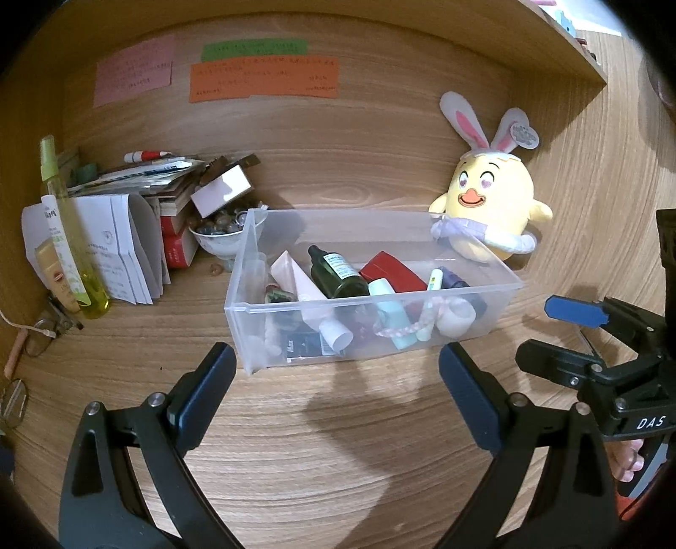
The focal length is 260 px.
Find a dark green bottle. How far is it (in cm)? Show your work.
Location: (338, 275)
Opposite edges: (319, 289), (347, 262)
Span in the image = √((347 − 319)² + (289 − 262)²) = 39 px
Actual span ≈ 3.8 cm
Depth = focal length × actual span / span in the image = 260 × 3.8 / 39 = 25.3 cm
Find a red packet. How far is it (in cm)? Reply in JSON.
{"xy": [397, 273], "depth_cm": 28.8}
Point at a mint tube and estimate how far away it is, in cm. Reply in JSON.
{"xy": [391, 315], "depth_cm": 18.7}
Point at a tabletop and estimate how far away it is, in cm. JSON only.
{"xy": [338, 465], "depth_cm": 14.1}
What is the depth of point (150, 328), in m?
0.218
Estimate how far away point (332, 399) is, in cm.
18.7
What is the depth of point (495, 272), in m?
0.243
